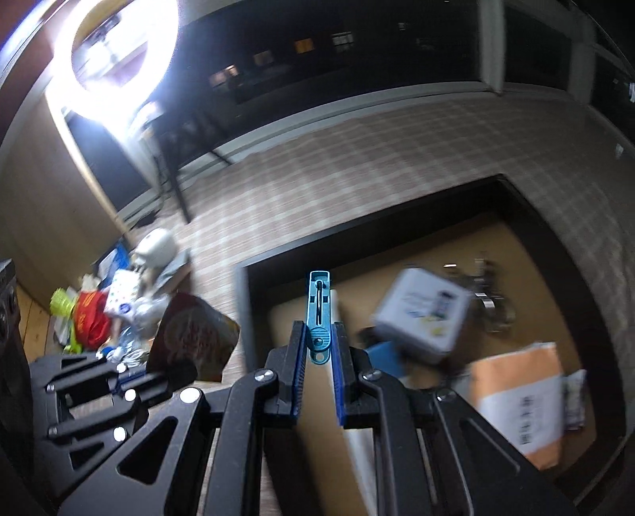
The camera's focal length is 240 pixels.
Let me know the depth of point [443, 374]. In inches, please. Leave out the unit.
6.7

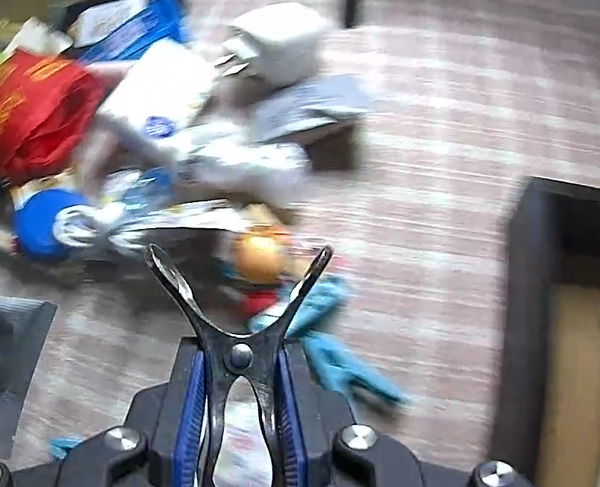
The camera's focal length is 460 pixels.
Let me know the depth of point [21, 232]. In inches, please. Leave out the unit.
9.7

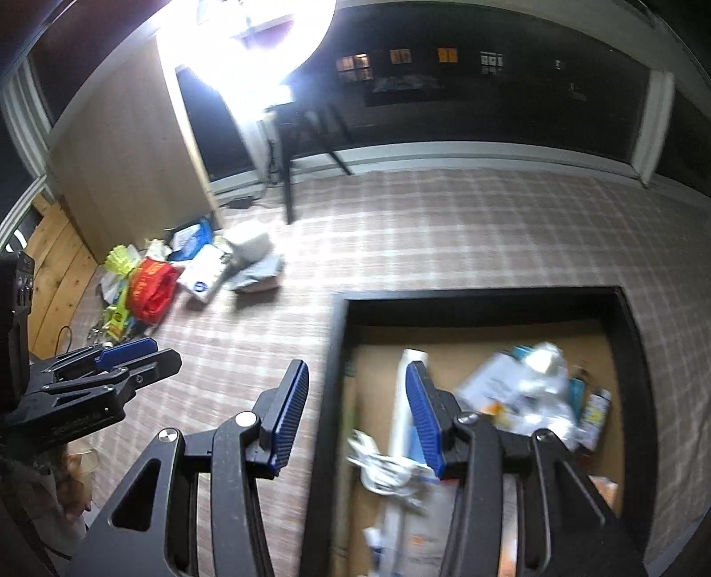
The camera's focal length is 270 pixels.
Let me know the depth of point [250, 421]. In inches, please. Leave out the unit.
3.0

